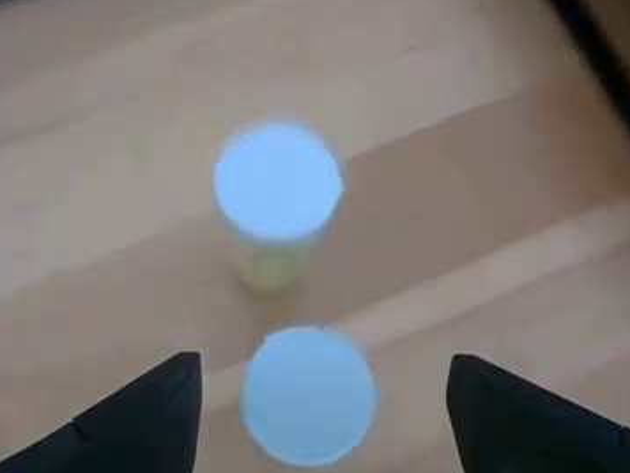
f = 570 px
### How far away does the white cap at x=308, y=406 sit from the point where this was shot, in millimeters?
108mm

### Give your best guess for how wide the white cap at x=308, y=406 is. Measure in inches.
1.0in

